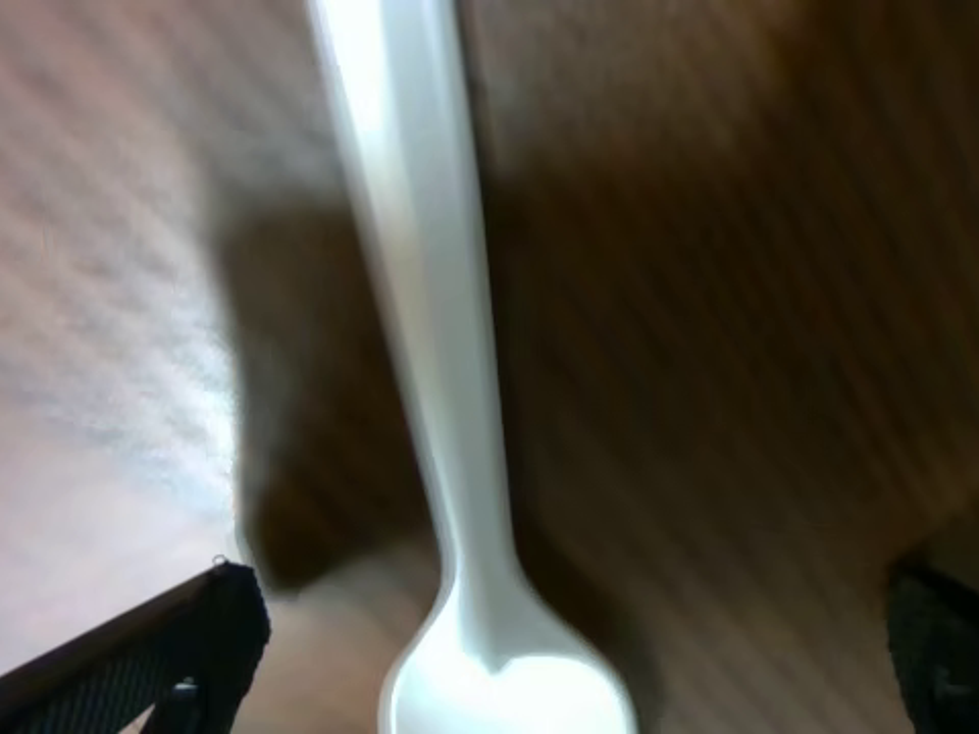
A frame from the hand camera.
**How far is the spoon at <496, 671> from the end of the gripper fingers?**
0.014 meters

